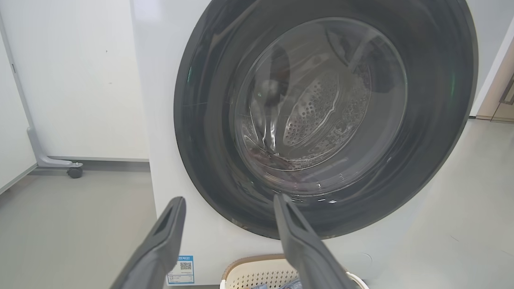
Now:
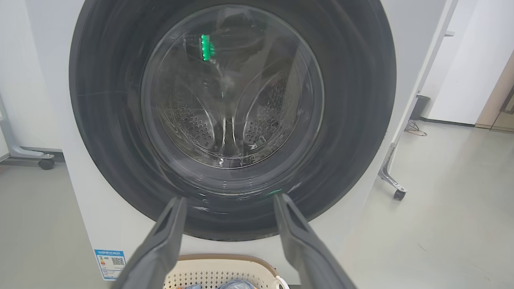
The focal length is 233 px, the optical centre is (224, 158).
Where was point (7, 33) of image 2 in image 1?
[39, 41]
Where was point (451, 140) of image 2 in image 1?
hidden
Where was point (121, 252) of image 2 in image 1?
[191, 257]
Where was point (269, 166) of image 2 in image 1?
[340, 167]
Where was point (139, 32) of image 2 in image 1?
[243, 44]
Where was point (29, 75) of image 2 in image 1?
[60, 84]
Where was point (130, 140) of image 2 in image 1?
[218, 147]
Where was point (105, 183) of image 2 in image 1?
[184, 191]
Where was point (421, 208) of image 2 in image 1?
[442, 200]
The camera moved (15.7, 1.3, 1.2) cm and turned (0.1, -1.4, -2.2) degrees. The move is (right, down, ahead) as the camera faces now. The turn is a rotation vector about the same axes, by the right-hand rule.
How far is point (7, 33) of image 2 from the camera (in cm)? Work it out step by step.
In image 1: (39, 41)
Lens distortion: too large to triangulate
Depth ~ 74.7 cm
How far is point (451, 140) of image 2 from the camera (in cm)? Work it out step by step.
In image 1: hidden, so can't triangulate
Depth ~ 208.2 cm
